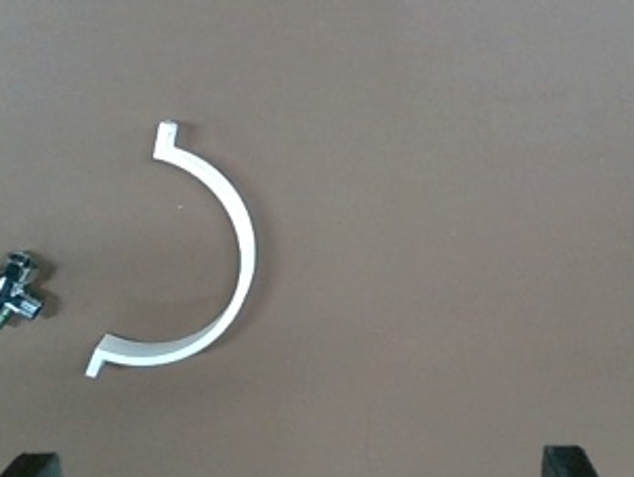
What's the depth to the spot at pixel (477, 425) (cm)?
about 62.2 cm

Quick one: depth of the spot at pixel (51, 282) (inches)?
about 24.2 in

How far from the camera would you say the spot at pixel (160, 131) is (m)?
about 0.576 m

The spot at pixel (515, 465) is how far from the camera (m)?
about 0.628 m

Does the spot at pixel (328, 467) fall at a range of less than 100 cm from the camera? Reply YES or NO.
YES

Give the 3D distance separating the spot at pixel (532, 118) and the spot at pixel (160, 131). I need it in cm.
about 26.4 cm

